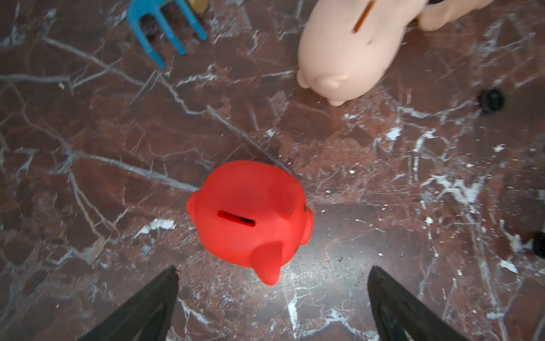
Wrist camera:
If rows were numbered upward starting from the bottom edge, which of the peach piggy bank at 354,31 or the red piggy bank at 252,217 would be in a lower-numbered row?
the red piggy bank
If a tool must reach the peach piggy bank at 354,31 from the side facing the red piggy bank at 252,217, is that left or right, from the camera's view?
left
Printing this photo line by line beginning at the top, would the peach piggy bank at 354,31 start printing later than the red piggy bank at 252,217?
no
If my eyes are on the red piggy bank at 252,217 and I'm where the camera is, should I glance right or left to spot the peach piggy bank at 354,31?
right
